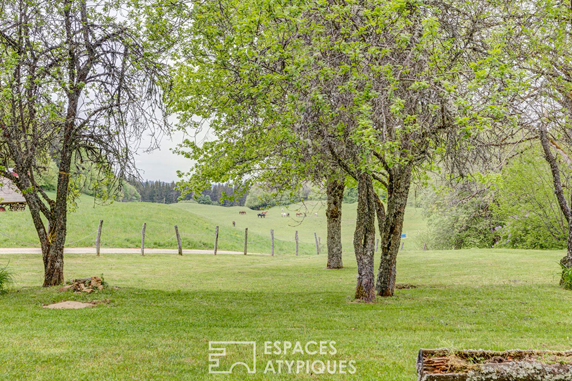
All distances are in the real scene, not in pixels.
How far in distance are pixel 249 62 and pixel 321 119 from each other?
1.90m

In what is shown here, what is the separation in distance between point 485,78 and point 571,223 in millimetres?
7136

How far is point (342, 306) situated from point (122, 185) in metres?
6.21

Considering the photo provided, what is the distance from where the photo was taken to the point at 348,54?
6.97 meters

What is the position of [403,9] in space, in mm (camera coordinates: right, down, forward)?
(2111, -3258, 7280)

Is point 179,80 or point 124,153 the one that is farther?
point 179,80

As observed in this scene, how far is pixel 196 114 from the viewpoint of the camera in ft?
33.9

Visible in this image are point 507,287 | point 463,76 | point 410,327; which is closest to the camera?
point 410,327

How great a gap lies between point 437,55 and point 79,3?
350 inches

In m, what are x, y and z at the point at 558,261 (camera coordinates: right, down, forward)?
(12.15, 3.15, 18.15)

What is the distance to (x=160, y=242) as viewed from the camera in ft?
95.1

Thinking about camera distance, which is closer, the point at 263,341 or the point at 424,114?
the point at 263,341

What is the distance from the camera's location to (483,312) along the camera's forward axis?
8.66m

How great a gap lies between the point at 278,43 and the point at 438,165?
7.89m

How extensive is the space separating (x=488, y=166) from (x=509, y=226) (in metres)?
20.6

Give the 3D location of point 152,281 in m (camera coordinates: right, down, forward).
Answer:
(-4.60, 3.14, 13.92)

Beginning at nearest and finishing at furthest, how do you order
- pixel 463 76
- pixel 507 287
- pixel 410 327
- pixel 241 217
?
pixel 410 327, pixel 463 76, pixel 507 287, pixel 241 217

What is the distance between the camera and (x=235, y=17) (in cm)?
938

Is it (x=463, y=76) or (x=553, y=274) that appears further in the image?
(x=553, y=274)

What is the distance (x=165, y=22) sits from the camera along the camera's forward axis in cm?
964

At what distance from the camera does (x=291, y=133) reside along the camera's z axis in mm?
7668

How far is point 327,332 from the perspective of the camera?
6946mm

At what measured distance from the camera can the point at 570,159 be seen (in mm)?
12951
